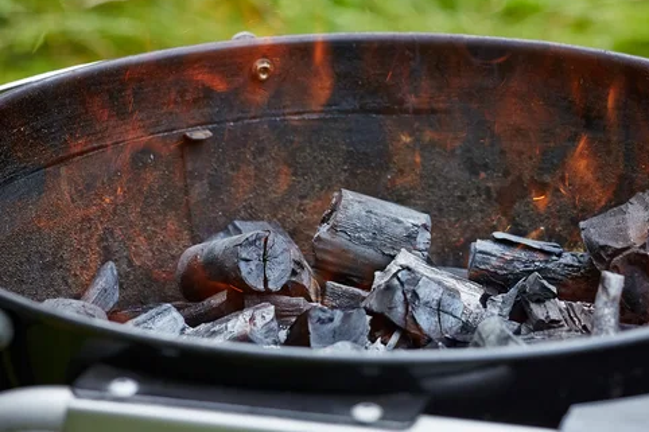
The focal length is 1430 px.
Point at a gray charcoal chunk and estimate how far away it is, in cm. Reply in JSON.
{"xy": [76, 307], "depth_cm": 88.3}
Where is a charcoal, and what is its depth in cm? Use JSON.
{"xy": [247, 267], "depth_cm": 91.8}
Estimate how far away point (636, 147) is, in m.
0.998
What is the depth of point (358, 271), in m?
0.963
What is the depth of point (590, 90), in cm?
100.8
